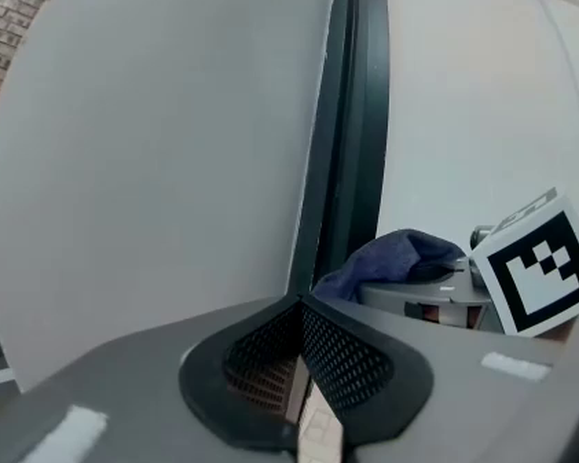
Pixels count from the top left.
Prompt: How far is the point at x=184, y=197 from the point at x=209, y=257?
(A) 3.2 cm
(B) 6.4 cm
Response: B

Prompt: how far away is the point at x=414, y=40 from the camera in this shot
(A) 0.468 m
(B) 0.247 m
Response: B

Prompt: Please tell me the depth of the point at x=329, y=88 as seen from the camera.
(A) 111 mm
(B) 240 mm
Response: B

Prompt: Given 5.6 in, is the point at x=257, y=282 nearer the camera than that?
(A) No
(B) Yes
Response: A

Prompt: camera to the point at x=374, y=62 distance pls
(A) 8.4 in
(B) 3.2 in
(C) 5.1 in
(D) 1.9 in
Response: A

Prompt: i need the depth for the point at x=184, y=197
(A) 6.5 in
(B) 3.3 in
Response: A

